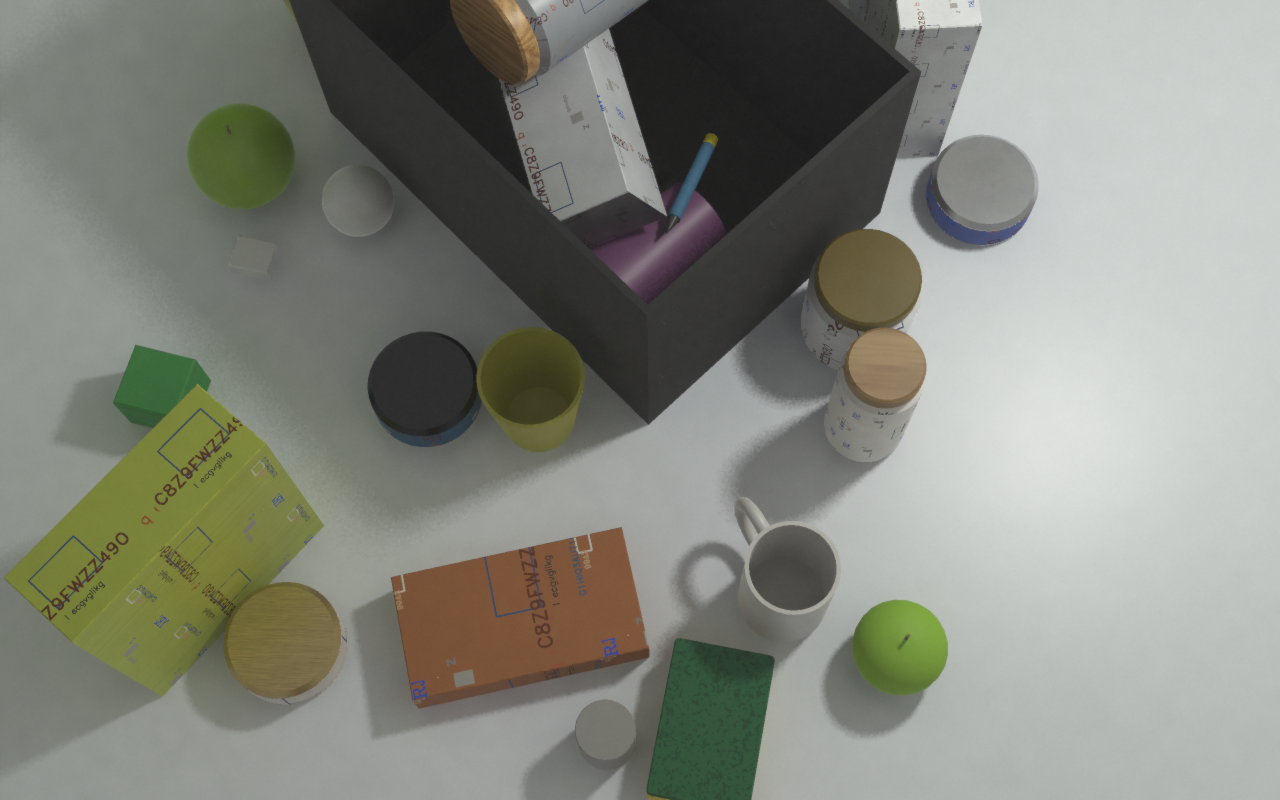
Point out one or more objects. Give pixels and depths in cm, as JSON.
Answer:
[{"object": "can", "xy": [285, 643], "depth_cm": 119.4}, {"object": "jar", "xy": [875, 394], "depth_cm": 114.7}]

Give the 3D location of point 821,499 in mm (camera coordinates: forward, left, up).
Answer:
(1264, -138, -76)

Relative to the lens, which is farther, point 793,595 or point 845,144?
point 793,595

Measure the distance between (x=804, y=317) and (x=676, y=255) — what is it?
112 millimetres

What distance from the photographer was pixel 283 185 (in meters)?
1.317

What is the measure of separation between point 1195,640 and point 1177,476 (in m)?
0.126

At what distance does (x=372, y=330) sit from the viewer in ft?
4.307

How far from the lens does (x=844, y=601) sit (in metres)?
1.237

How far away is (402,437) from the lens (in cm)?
126.3

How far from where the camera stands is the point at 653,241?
1249mm

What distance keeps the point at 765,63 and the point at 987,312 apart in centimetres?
26.3

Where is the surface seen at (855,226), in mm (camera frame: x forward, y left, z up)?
(1315, -170, 137)

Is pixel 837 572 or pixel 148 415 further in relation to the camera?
pixel 148 415

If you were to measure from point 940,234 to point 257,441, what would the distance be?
57.9cm

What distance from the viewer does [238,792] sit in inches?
47.00

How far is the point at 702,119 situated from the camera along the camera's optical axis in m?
1.370

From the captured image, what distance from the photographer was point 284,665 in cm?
118.9

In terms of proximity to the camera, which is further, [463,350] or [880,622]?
[463,350]
